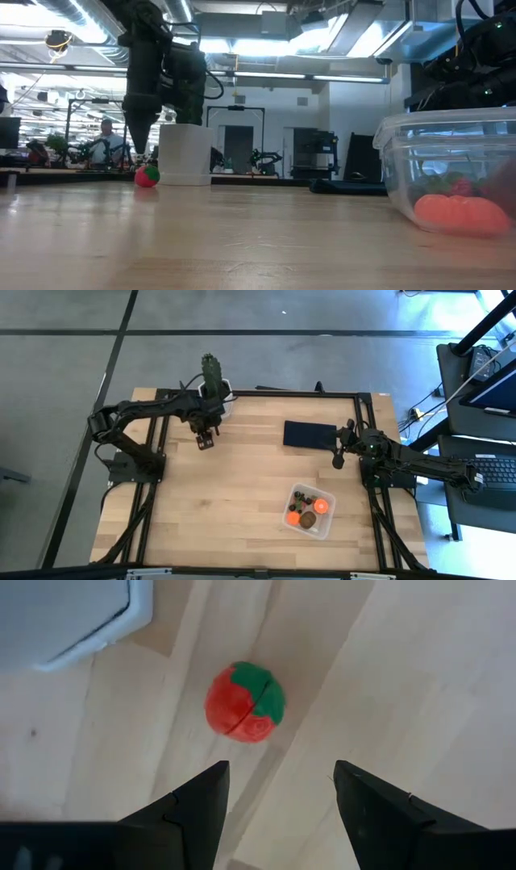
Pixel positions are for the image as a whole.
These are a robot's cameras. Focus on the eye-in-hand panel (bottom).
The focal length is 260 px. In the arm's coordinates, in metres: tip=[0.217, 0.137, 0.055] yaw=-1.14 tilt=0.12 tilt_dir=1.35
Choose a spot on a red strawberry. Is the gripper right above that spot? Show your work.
Red strawberry: pixel (243, 703)
Where the gripper would land: (285, 733)
Error right in the image ≈ -0.020 m
Error up in the image ≈ 0.027 m
Image right, in the arm's axes = (cos(yaw), sin(yaw)) = (cos(-1.14), sin(-1.14)) = (0.418, -0.909)
Image up, in the arm's axes = (-sin(yaw), cos(yaw)) = (0.909, 0.418)
Move = error right × image right + error up × image up = -0.020 × (0.418, -0.909) + 0.027 × (0.909, 0.418) = (0.016, 0.029) m
New position = tip + move = (0.217, 0.137) + (0.016, 0.029) = (0.233, 0.166) m
Length of the move = √(0.016² + 0.029²) = 0.033 m
Lined up (within 0.02 m)? 0.033 ≥ 0.02, so no
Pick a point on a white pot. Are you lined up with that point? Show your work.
White pot: pixel (73, 616)
Where the gripper would land: (285, 733)
Error right in the image ≈ -0.087 m
Error up in the image ≈ 0.064 m
Image right, in the arm's axes = (cos(yaw), sin(yaw)) = (cos(-1.14), sin(-1.14)) = (0.418, -0.909)
Image up, in the arm's axes = (-sin(yaw), cos(yaw)) = (0.909, 0.418)
Move = error right × image right + error up × image up = -0.087 × (0.418, -0.909) + 0.064 × (0.909, 0.418) = (0.022, 0.106) m
New position = tip + move = (0.217, 0.137) + (0.022, 0.106) = (0.239, 0.243) m
Length of the move = √(0.022² + 0.106²) = 0.108 m
Lined up (within 0.02 m)? 0.108 ≥ 0.02, so no
